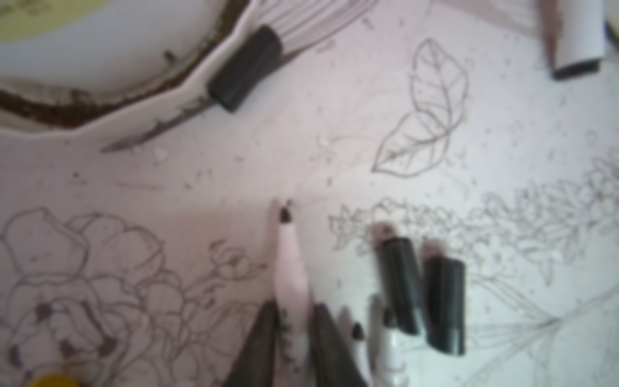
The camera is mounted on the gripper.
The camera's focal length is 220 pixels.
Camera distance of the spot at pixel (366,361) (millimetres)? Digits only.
95
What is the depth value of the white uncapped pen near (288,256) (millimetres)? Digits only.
89
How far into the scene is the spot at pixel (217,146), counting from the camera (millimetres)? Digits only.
96
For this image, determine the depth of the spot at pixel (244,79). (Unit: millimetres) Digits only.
89
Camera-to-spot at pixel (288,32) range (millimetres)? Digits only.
101
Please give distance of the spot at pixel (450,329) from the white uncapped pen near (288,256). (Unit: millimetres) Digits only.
71
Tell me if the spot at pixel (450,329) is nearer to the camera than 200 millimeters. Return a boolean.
True
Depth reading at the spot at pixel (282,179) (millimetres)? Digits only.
99
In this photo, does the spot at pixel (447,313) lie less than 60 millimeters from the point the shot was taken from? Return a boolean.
False
